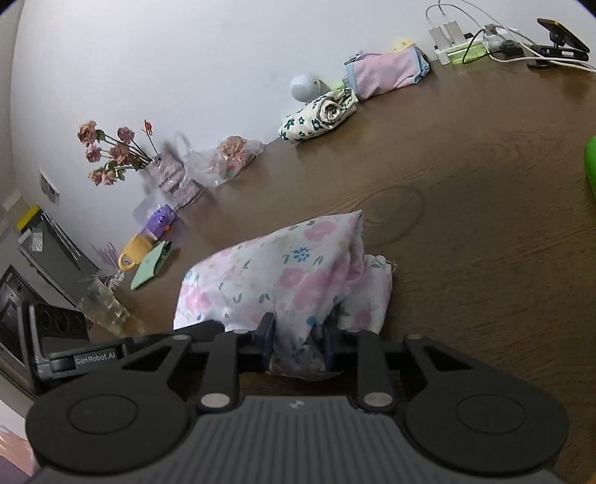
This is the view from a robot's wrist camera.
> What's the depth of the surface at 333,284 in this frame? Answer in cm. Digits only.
13.0
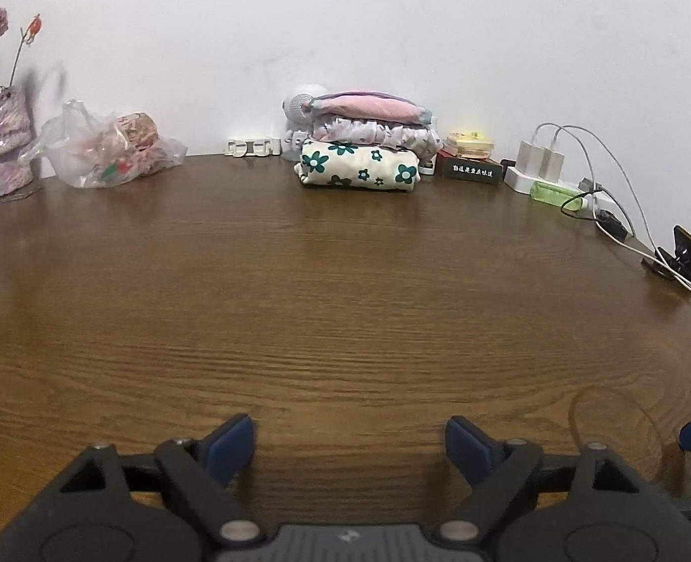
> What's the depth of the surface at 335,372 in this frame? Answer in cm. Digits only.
19.6
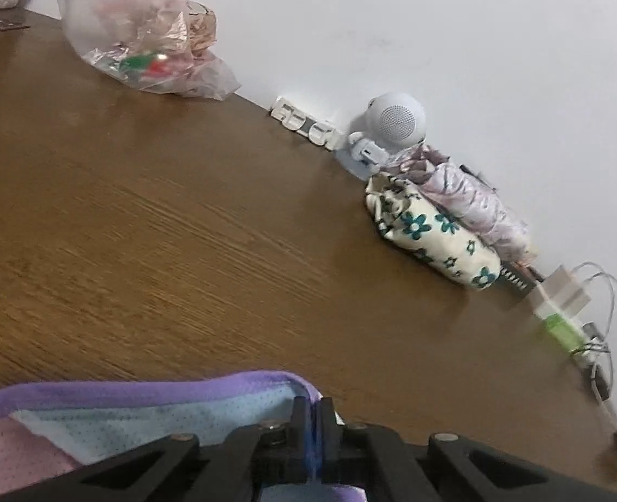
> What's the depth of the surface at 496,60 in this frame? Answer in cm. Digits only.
50.3
